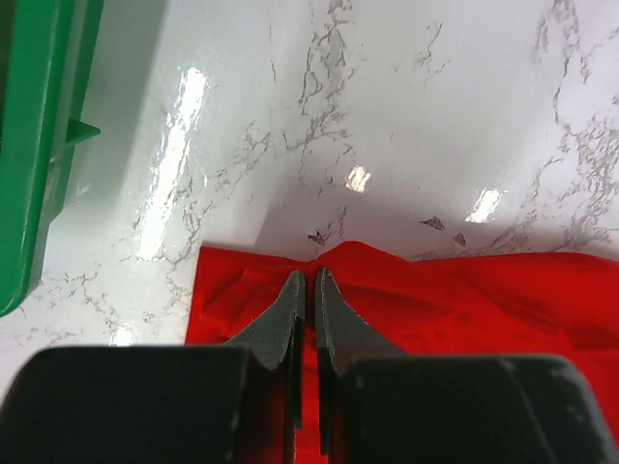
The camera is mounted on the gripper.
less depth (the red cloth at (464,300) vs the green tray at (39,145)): The green tray.
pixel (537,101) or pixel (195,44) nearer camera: Pixel (195,44).
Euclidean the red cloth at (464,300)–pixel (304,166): 4.4 inches.
